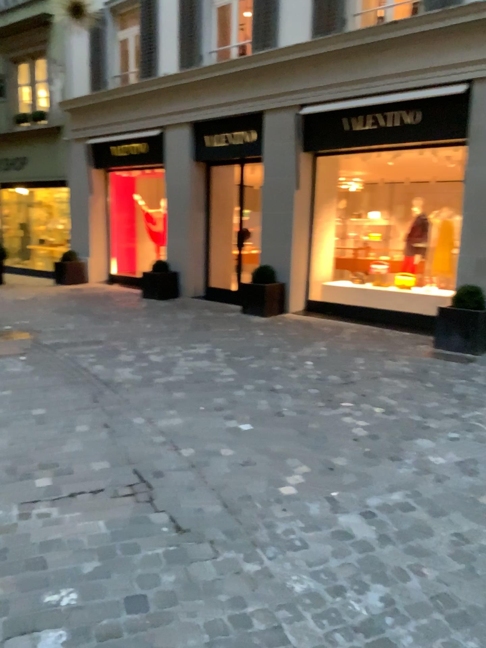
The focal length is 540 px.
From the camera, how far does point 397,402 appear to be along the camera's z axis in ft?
13.9

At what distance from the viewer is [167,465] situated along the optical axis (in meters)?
3.07

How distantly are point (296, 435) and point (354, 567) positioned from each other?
1.40 m

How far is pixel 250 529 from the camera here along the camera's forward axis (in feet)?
7.99

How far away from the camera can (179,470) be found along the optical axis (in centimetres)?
301

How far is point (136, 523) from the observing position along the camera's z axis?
2.44 meters

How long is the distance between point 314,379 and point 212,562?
2.80 meters

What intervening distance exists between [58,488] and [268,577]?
4.02 feet

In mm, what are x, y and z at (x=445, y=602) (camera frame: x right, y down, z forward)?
(745, 1045, 1980)

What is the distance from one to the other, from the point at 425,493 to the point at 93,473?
1754 millimetres

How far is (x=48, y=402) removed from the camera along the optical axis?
13.3ft

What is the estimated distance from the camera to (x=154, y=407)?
4.05m

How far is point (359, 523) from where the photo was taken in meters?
2.48

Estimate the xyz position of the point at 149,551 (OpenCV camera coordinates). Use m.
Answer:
(-0.38, 0.97, 2.24)

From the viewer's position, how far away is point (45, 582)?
2.02 meters

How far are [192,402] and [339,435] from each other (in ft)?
3.97

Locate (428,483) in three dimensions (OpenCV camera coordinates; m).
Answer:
(1.00, 0.89, 2.90)
